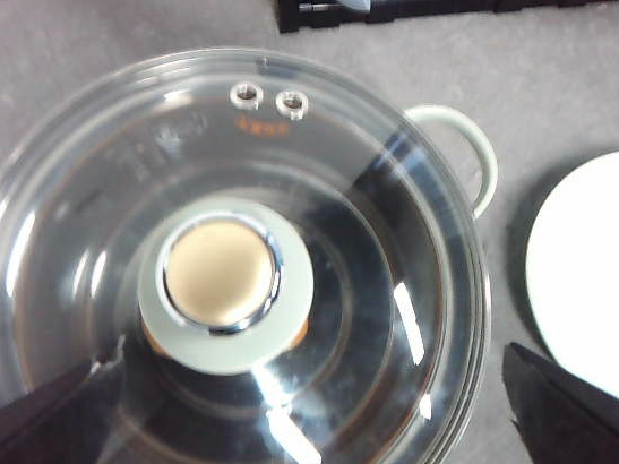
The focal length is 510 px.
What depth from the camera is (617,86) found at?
17.18 inches

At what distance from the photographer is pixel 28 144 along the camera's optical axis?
25.1 centimetres

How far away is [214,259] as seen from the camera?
0.188m

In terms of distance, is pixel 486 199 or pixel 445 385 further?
pixel 486 199

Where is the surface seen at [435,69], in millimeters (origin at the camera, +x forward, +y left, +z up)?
(433, -106, 137)

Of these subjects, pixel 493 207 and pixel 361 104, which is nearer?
pixel 361 104

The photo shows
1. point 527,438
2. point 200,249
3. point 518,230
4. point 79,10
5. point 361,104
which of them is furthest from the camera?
point 79,10

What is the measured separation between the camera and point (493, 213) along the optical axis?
40.6cm

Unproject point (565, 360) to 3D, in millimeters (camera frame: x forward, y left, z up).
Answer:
(367, -184, -93)

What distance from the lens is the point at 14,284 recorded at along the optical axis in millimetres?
249

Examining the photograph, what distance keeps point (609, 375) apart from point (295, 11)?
1.203 ft

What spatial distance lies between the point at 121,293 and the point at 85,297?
0.031 metres

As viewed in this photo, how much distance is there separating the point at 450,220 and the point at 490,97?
0.697ft

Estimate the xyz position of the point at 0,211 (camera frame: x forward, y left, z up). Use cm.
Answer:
(24.5, 14.4, 1.0)

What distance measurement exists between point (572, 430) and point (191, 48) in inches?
16.21

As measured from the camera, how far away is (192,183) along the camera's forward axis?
327mm

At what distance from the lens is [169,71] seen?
263 millimetres

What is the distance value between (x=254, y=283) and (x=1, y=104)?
333 millimetres

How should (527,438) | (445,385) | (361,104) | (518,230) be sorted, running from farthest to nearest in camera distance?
1. (518,230)
2. (361,104)
3. (445,385)
4. (527,438)

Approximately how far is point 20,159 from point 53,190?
0.021m

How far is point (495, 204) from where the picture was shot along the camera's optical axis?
40.8 centimetres

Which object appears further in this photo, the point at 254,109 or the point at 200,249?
the point at 254,109

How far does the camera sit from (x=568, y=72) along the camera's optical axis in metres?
0.438
